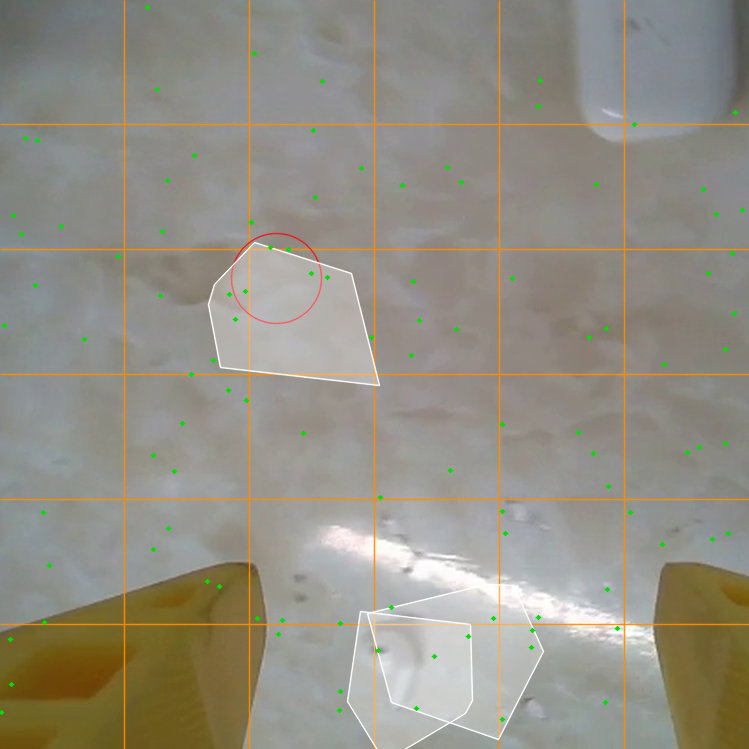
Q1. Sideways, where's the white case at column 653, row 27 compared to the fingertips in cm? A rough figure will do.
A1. right: 5 centimeters

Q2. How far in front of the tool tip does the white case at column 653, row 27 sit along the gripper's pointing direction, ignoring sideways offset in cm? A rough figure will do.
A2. 14 centimeters

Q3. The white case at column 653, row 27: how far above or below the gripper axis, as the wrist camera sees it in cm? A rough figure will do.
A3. up: 7 centimeters

